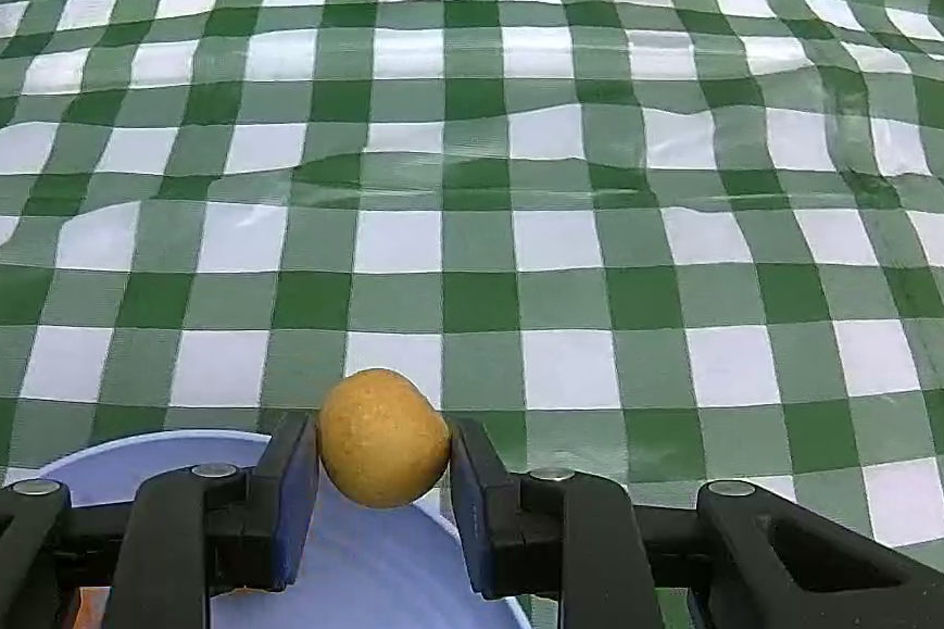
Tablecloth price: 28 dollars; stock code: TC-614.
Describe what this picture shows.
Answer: A black two-jawed gripper holds a round yellow-orange object over the edge of a pale blue dish on a green and white checkered tablecloth.
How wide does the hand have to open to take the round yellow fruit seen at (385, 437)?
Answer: about 0.021 m
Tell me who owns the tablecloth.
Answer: I can't tell from the photo who owns the tablecloth.
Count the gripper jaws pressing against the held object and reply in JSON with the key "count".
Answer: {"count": 2}
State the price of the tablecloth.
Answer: The tablecloth costs 28 dollars.
